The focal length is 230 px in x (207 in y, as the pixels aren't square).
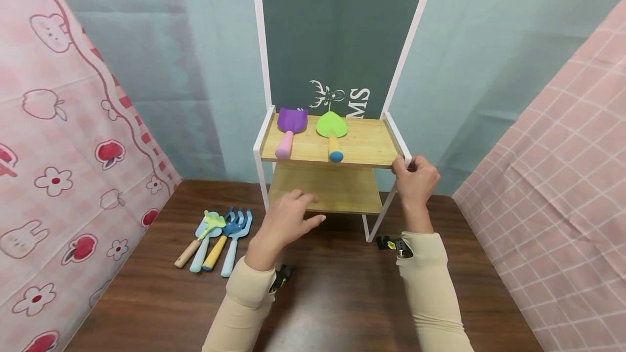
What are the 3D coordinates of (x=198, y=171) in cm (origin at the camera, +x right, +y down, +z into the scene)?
(-38.9, -1.9, 80.2)

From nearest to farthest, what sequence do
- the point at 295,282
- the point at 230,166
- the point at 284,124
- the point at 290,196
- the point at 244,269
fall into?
1. the point at 244,269
2. the point at 290,196
3. the point at 284,124
4. the point at 295,282
5. the point at 230,166

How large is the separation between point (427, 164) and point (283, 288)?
18.12 inches

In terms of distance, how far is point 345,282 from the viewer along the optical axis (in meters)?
0.566

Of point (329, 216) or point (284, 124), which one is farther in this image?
point (329, 216)

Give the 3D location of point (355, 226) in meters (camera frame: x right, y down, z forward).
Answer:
(0.149, 0.175, 0.710)

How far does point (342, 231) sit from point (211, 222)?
39.5cm

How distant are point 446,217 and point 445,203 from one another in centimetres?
8.2

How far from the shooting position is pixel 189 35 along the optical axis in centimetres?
46.8

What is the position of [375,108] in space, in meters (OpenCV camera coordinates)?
(0.181, -0.200, 0.601)

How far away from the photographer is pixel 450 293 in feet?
1.161

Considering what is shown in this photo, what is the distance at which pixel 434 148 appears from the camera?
70.0 cm

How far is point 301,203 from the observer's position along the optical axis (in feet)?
1.226

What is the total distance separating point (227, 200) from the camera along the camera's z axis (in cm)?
77.5

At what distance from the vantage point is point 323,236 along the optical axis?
68.5 centimetres

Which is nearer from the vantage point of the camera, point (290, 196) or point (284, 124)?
point (290, 196)

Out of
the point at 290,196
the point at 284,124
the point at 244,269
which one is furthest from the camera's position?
the point at 284,124

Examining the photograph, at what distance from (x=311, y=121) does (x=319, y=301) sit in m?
0.477

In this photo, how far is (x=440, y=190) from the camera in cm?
83.3

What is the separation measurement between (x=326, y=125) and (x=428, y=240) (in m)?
0.325

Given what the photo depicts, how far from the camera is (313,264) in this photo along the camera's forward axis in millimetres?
606

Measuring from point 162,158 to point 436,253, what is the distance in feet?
2.571

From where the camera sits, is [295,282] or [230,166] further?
[230,166]
